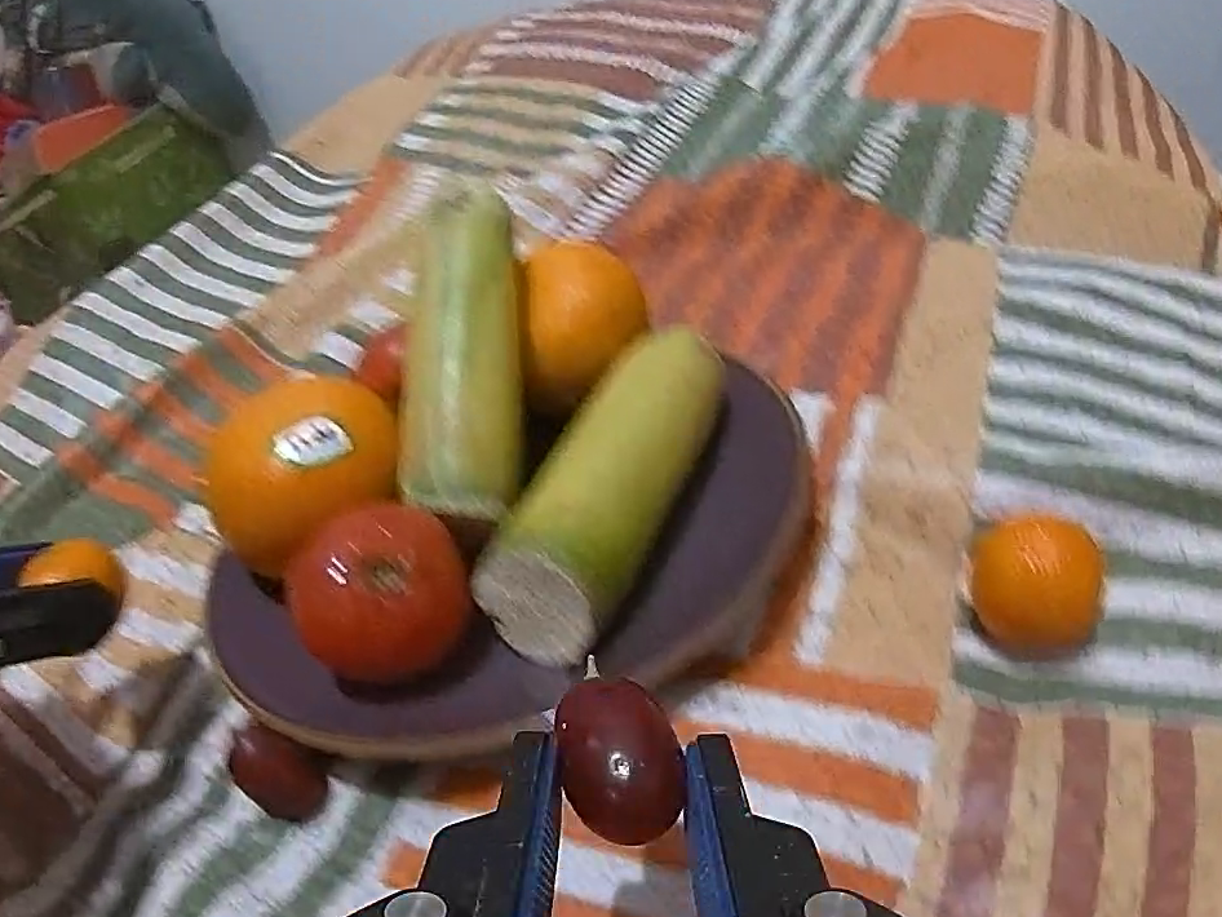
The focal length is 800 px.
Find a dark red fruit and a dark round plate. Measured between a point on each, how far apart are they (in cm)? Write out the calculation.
Dark red fruit: at (618, 747), depth: about 11.4 cm
Dark round plate: at (739, 519), depth: about 21.2 cm
Gap across the image: about 5.1 cm
Depth gap = 21.2 - 11.4 = 9.8 cm
Straight-line distance = sqrt(gap across the image^2 + depth gap^2) = sqrt(5.1^2 + 9.8^2) = 11.0 cm
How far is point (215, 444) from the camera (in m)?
0.22
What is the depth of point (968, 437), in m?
0.22
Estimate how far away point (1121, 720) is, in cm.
16.4
